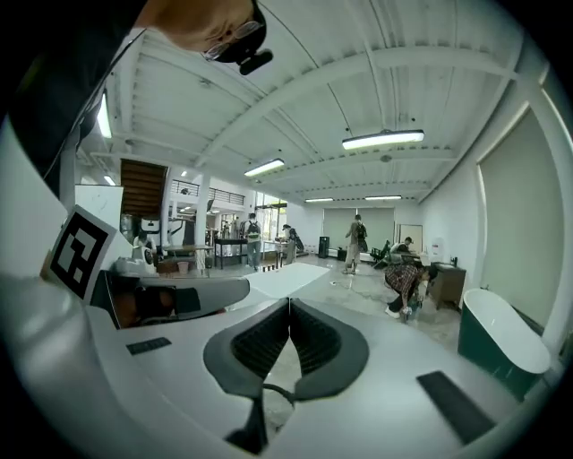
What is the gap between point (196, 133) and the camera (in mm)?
1932

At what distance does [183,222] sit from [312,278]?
146.94 inches

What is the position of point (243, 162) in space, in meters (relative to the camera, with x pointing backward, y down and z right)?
(-3.249, -1.822, -1.172)

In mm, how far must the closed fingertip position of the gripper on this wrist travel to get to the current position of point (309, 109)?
2276

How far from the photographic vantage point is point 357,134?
1.868m

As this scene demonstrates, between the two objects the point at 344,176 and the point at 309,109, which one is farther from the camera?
the point at 344,176

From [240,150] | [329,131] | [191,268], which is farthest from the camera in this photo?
[191,268]

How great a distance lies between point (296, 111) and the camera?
61.84 inches

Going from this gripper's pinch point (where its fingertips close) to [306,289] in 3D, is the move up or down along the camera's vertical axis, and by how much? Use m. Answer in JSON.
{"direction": "down", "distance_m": 0.674}

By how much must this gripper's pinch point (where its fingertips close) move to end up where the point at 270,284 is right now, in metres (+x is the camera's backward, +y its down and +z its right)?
(-1.433, 0.573, -0.203)

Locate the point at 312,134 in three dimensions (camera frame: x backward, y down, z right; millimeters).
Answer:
(-2070, -1705, 413)

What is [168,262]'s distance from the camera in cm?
271.3

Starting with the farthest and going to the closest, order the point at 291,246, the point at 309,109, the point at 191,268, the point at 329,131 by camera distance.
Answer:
the point at 291,246 → the point at 191,268 → the point at 329,131 → the point at 309,109

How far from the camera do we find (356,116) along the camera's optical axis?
147.4 centimetres

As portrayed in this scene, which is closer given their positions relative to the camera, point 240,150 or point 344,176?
point 240,150

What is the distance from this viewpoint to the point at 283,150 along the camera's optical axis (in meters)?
2.634

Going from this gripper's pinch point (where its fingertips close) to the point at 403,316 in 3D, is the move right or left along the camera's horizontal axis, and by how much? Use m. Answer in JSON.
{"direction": "right", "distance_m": 1.827}

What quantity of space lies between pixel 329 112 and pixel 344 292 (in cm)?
322.9

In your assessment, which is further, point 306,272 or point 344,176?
point 344,176

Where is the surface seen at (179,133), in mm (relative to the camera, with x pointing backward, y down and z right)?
(-1832, -1896, -2091)

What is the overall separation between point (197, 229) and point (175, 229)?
0.693 metres

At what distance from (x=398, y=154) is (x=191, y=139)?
13.556ft

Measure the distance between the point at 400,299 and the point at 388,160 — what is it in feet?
7.443

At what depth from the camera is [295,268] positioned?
2.338 m

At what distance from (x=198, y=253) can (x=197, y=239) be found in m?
0.364

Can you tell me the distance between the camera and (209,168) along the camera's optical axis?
3.321m

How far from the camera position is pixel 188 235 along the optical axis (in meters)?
3.354
